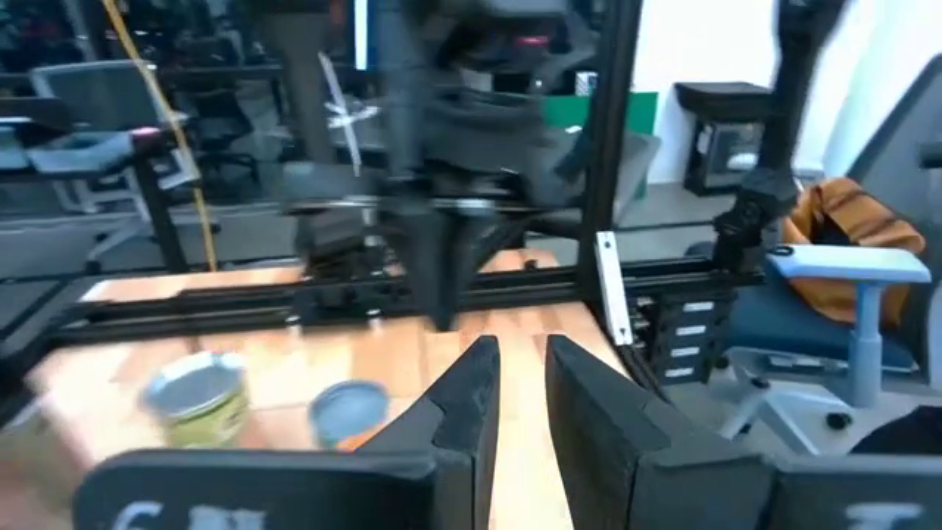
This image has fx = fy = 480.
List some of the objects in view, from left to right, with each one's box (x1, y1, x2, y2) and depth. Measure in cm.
- gray office chair: [29, 60, 200, 266], 212.3 cm
- green tin can: [143, 352, 249, 449], 34.0 cm
- gray office chair: [528, 130, 661, 239], 108.8 cm
- blue office chair: [721, 56, 942, 455], 114.9 cm
- brown leather bag: [783, 178, 926, 327], 111.8 cm

